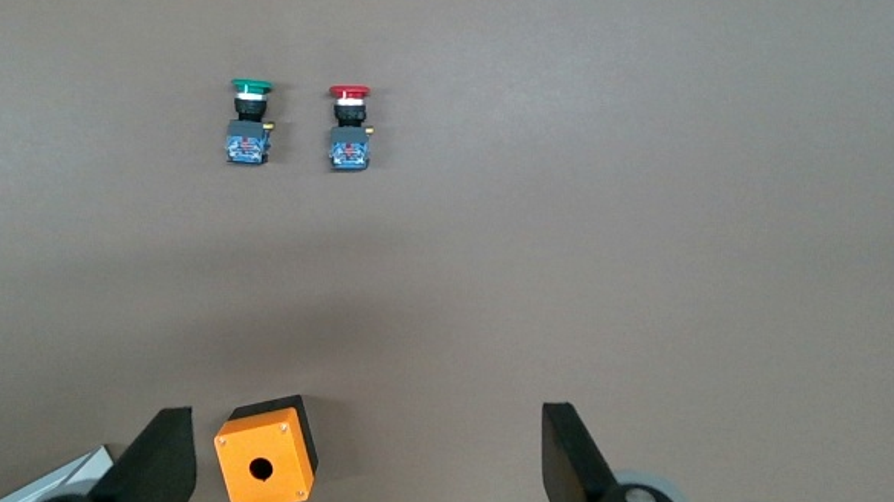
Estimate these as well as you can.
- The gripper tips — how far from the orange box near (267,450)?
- About 17.0 inches from the orange box near (267,450).
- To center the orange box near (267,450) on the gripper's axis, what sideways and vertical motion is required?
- Shift 4.5 inches left and 8.4 inches down.
